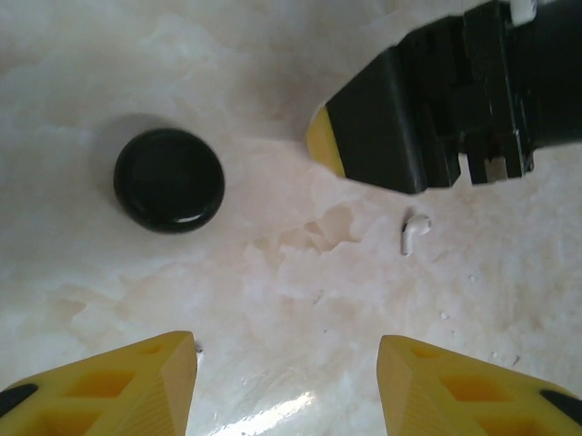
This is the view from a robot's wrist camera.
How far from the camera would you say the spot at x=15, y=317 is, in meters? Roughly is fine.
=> 0.14
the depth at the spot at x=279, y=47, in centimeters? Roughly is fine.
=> 22
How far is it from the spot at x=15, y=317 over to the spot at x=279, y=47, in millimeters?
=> 196
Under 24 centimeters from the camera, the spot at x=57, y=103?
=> Yes
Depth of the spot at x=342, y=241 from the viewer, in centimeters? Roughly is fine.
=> 23
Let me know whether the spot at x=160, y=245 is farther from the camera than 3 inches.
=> Yes
